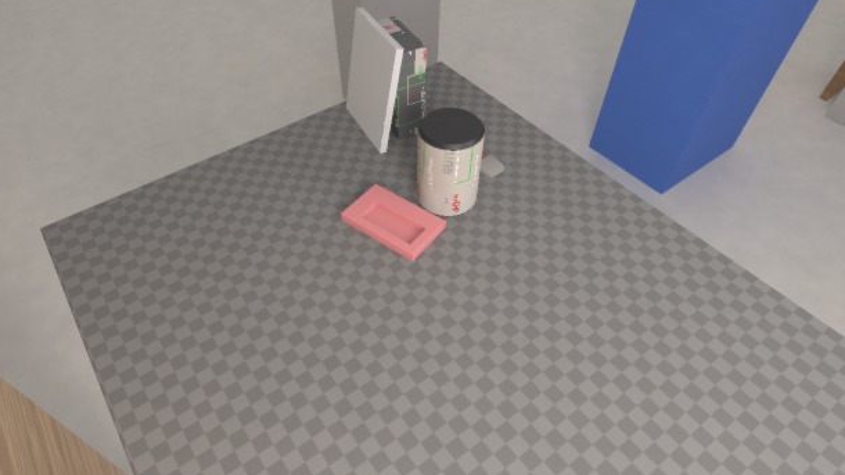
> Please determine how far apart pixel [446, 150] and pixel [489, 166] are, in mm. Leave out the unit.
145
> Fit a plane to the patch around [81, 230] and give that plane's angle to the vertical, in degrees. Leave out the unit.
90
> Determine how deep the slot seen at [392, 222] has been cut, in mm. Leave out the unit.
7
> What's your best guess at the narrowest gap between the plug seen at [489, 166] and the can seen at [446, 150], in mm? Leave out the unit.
28
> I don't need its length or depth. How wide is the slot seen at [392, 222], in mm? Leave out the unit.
31
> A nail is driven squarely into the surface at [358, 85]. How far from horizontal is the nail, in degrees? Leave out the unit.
11
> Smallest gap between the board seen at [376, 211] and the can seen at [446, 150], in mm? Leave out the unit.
6
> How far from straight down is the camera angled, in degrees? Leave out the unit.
41
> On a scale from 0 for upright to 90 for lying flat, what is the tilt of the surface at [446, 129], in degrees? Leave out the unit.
90
